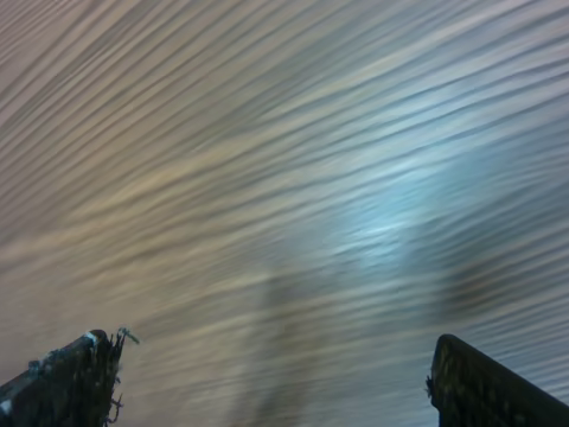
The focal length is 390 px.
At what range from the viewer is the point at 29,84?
24.3 cm

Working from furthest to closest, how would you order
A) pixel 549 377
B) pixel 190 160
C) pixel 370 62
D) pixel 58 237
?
pixel 58 237 > pixel 190 160 > pixel 370 62 > pixel 549 377

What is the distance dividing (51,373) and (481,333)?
141 millimetres

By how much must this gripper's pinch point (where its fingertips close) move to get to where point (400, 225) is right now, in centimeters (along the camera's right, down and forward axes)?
(4.8, -2.9, 6.3)

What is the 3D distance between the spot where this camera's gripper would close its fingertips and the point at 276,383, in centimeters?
8.9

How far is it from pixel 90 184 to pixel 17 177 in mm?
64

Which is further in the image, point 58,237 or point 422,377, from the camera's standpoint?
point 58,237

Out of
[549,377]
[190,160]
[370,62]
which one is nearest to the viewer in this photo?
[549,377]

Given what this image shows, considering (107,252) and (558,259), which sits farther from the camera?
(107,252)

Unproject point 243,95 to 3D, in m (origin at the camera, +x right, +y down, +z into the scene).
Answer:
(-0.020, -0.058, 0.187)

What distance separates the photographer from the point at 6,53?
0.830 feet

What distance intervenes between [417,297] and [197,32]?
0.550ft

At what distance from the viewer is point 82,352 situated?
0.078 metres

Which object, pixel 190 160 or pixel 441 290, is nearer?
pixel 441 290

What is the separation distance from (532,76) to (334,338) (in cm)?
12.9

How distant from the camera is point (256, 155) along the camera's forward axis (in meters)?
0.183

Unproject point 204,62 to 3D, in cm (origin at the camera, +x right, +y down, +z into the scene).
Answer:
(-4.1, -7.8, 19.6)

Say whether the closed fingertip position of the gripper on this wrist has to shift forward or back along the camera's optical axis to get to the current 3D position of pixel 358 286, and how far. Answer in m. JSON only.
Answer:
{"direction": "forward", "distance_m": 0.068}

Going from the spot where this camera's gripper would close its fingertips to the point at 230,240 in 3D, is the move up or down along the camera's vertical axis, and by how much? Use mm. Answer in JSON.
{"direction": "up", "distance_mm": 22}

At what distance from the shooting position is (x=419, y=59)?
6.26 inches

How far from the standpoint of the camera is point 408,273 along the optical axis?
156mm

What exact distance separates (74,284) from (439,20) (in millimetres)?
229

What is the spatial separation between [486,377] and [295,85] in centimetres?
14.3

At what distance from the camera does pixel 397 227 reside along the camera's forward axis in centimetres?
15.9

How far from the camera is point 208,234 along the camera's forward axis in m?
0.190

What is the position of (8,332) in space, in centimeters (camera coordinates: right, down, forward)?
(-17.2, 7.4, 23.6)

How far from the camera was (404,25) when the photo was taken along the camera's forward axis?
16.2 centimetres
